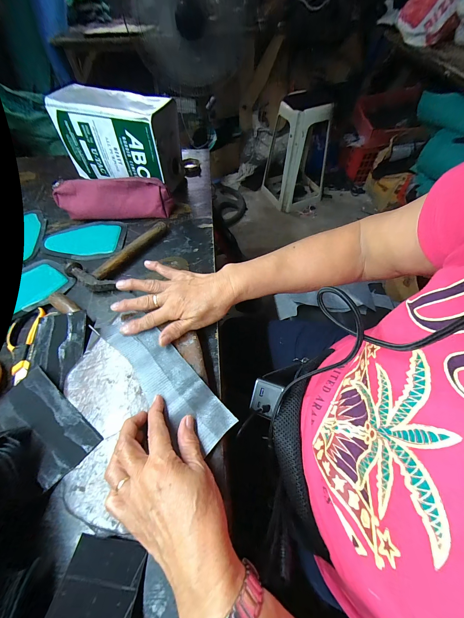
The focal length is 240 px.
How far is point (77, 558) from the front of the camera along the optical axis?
0.220 metres

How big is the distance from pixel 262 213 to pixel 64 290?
1499mm

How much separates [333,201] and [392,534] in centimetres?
182.3

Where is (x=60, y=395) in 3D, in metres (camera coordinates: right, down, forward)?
(-0.212, 0.108, 0.300)

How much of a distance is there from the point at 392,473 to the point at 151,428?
21.2cm

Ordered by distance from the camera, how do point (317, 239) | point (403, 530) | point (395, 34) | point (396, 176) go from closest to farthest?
1. point (403, 530)
2. point (317, 239)
3. point (395, 34)
4. point (396, 176)

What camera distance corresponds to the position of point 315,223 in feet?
5.223

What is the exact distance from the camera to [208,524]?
0.634 feet

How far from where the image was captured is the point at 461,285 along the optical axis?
16.4 cm

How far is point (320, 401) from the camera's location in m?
0.269

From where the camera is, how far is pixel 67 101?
0.470 m

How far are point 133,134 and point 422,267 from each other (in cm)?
52.8

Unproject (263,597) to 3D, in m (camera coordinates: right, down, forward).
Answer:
(0.024, 0.216, 0.181)

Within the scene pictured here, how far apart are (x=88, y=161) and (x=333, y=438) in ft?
2.248

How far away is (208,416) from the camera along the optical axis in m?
0.280

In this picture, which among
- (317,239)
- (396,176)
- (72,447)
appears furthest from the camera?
(396,176)

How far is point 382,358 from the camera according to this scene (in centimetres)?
19.8

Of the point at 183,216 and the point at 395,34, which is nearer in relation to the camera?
the point at 183,216

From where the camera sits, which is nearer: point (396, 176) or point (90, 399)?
point (90, 399)

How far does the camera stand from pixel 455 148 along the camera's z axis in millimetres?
1039

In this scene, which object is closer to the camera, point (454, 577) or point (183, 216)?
point (454, 577)

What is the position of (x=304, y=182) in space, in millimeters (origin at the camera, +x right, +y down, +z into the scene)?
(534, -930, 1778)

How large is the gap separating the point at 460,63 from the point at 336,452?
67.22 inches
